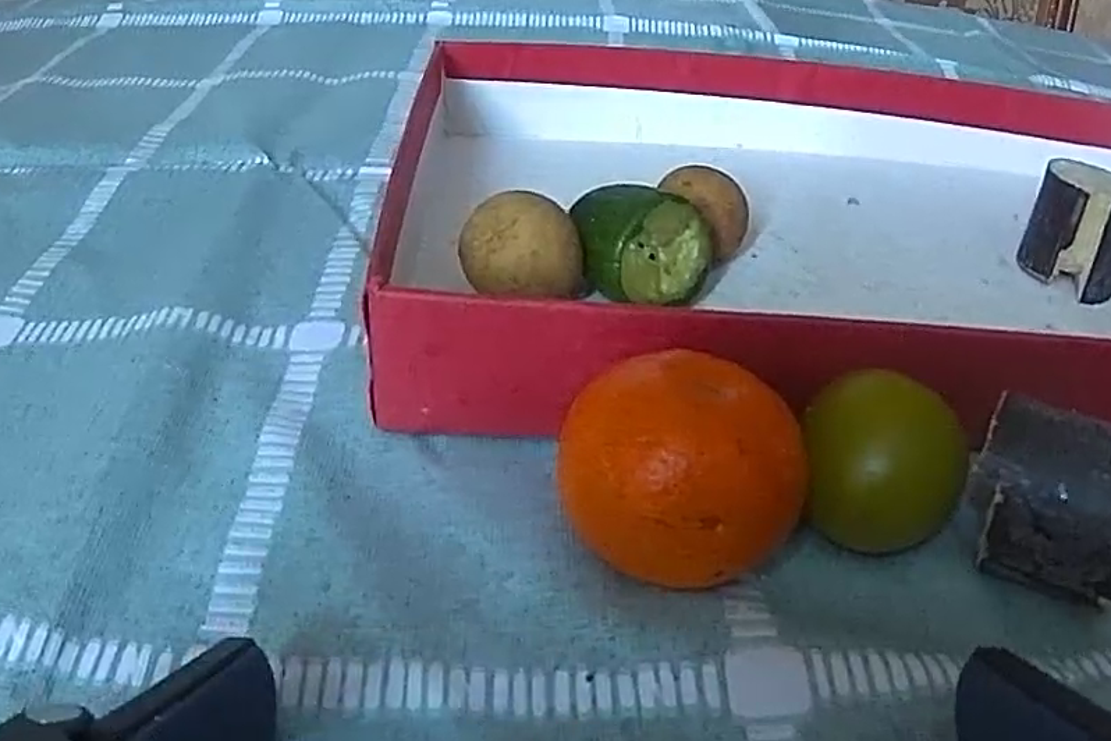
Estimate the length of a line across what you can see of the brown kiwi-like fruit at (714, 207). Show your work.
Physical size ≈ 2.6 cm
Opposite edges: (683, 166), (742, 242)
Size in the image = √((742 - 683)² + (242 - 166)²) = 96 px
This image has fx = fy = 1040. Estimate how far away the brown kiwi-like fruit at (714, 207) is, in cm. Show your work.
Depth = focal length · physical size / size in the image = 1040 · 2.6 / 96 = 28.2 cm
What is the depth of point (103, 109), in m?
0.363
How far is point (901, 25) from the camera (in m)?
0.599
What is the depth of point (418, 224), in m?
0.282
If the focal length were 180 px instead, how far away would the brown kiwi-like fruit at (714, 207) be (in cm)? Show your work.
Depth = focal length · physical size / size in the image = 180 · 2.6 / 96 = 4.9 cm
